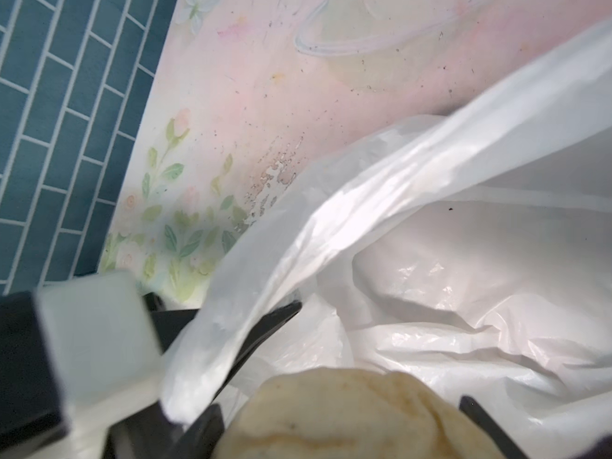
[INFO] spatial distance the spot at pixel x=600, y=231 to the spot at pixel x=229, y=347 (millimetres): 290
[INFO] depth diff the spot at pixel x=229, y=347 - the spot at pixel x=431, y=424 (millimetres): 60
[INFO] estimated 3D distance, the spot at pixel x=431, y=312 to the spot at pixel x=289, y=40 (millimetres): 390
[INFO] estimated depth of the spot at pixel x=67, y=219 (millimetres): 597
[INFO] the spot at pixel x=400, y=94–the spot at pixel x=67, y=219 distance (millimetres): 595
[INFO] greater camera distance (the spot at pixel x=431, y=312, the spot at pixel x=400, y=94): spot at pixel x=400, y=94
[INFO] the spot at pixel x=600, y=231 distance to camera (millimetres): 231
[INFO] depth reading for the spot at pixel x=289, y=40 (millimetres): 451
